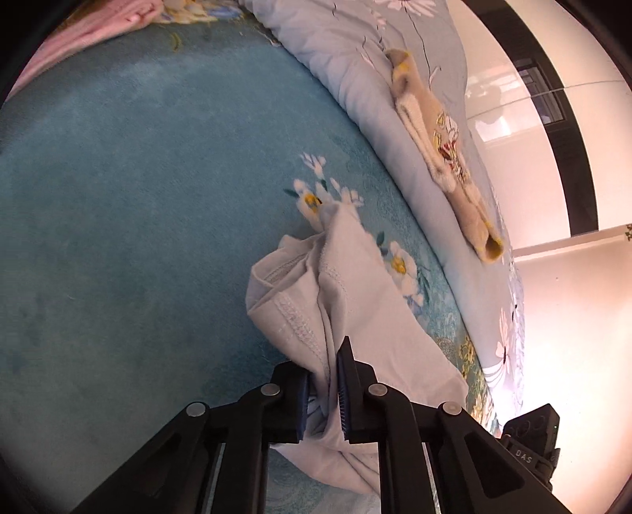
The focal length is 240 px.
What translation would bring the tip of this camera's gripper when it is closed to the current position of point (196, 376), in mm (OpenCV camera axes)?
(-84, 32, 8)

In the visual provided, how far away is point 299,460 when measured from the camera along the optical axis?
0.12 m

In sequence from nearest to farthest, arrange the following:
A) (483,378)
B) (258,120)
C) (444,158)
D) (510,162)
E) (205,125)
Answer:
(205,125)
(258,120)
(444,158)
(483,378)
(510,162)

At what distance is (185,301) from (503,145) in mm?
1760

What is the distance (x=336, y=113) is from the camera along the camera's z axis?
0.939 feet

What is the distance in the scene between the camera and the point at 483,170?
91.3cm

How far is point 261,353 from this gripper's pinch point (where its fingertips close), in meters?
0.07

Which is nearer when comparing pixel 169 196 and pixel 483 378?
pixel 169 196

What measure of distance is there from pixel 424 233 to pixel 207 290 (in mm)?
338

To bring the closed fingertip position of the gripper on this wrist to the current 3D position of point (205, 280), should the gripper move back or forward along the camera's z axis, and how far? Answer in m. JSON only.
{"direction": "forward", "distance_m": 0.026}

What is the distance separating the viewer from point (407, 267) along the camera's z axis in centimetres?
32.2

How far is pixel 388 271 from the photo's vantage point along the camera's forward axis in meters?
0.29

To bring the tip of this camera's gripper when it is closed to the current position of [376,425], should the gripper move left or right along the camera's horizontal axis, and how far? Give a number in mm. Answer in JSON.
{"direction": "right", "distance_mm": 18}

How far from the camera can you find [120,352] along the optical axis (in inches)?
4.29

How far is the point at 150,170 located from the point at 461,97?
116.7 centimetres

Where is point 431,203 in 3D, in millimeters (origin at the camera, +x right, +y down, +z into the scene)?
(171, -115, 335)

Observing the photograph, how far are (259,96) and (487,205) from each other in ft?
2.99

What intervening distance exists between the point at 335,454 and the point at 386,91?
1.566ft

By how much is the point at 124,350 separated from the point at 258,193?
16.2cm

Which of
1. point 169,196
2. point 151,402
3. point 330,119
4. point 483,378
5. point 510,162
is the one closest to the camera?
point 151,402

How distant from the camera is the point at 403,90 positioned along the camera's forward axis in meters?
0.30

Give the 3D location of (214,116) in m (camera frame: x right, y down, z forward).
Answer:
(-0.099, -0.150, 0.173)

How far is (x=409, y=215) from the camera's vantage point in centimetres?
35.4

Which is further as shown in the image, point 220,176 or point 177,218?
point 220,176

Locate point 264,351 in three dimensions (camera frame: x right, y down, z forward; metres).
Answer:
(-0.043, 0.056, 0.175)

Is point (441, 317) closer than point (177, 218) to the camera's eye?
No

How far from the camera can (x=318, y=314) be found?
10.7 centimetres
